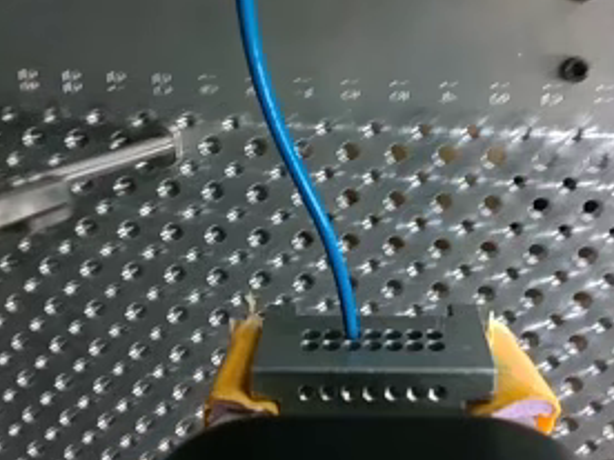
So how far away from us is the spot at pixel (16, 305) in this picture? 33.7cm
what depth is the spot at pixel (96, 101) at 29.8cm
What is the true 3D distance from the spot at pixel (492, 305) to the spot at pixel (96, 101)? 19.2cm
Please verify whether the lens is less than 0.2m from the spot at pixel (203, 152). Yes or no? no
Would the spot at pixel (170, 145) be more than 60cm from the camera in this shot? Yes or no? no
